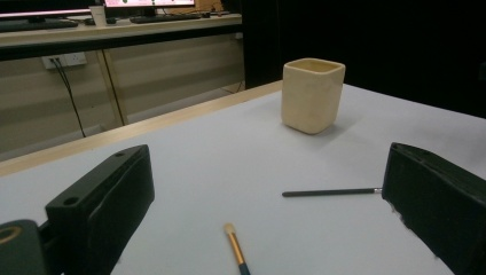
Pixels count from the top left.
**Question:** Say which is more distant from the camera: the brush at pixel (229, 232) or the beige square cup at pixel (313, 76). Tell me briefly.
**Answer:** The beige square cup is the more distant one.

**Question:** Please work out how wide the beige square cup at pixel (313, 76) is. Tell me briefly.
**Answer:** Close to 9.5 centimetres.

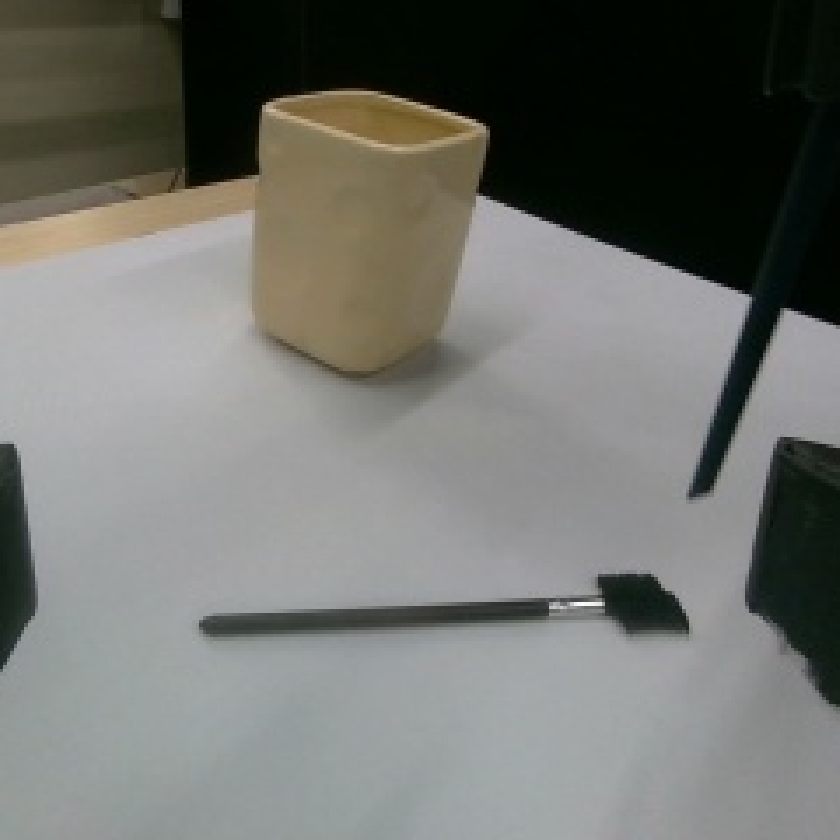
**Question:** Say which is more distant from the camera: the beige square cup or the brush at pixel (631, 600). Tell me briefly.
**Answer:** The beige square cup is the more distant one.

